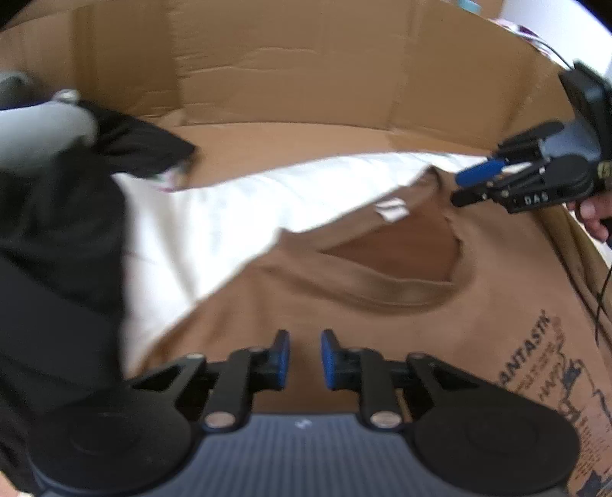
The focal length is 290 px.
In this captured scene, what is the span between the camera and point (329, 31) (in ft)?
0.790

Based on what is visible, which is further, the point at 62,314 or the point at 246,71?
the point at 246,71

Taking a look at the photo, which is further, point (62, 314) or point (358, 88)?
point (358, 88)

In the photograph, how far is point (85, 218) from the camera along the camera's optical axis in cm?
14.3

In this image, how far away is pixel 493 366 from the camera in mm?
179

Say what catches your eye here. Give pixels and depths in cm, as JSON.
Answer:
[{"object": "brown T-shirt", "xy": [344, 306], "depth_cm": 20.0}, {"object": "white sheet", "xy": [214, 226], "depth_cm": 22.7}]

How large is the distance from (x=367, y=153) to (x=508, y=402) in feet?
1.078

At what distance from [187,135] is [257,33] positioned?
0.162 meters

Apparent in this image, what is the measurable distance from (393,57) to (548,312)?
333 millimetres

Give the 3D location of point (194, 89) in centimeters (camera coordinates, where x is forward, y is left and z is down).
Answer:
(29.7, 13.9, -24.1)

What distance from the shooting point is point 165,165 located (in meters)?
0.253

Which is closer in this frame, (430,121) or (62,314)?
(62,314)

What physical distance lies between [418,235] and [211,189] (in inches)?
7.51

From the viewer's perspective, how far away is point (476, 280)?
21.6cm

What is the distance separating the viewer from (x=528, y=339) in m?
0.189

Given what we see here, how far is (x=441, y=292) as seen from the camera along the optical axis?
8.25 inches

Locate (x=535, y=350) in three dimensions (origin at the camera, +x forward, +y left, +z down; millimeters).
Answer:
(184, -200, 63)

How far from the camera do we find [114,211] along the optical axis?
16.0 cm
